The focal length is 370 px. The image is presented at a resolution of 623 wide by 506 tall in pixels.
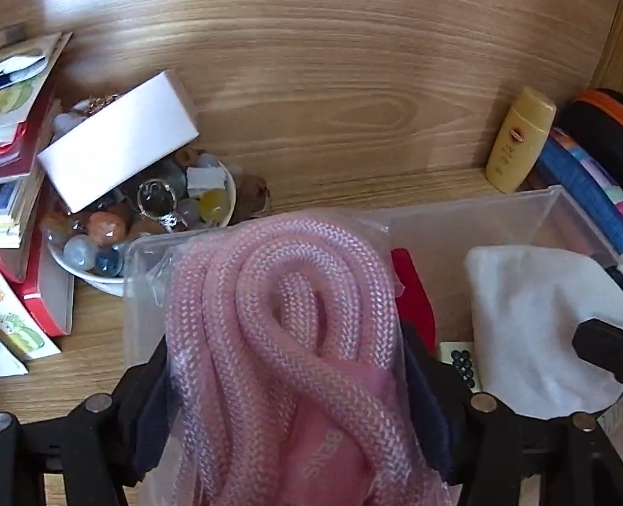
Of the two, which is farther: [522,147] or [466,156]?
[466,156]

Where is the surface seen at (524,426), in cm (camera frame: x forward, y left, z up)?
(7.0, -5.2, -4.2)

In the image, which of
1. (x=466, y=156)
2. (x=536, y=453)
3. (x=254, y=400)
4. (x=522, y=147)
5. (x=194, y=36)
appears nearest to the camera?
(x=536, y=453)

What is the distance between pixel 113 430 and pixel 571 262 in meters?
0.182

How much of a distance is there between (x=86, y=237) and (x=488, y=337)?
0.199 meters

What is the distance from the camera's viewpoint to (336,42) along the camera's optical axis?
210 millimetres

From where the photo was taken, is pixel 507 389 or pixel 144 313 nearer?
pixel 144 313

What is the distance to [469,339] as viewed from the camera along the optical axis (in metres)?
0.203

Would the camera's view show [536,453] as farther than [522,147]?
No

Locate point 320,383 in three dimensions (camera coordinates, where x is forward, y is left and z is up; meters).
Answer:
(0.091, -0.003, -0.034)

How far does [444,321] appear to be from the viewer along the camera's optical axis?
21.4 centimetres

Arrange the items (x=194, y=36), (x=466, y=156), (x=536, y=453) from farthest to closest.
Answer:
(x=466, y=156) > (x=194, y=36) > (x=536, y=453)

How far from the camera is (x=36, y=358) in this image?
161 mm

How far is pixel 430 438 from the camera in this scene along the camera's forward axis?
0.257 feet

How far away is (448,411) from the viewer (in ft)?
0.248

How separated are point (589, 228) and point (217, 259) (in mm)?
218

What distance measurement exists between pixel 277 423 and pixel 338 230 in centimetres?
6.3

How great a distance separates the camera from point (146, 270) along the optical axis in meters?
0.132

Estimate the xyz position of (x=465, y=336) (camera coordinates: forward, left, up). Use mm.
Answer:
(206, -94, -51)

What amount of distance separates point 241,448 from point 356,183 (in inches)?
9.87

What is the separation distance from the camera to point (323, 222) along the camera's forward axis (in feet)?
0.393

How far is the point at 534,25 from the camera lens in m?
0.236

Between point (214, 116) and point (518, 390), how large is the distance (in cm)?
23.4
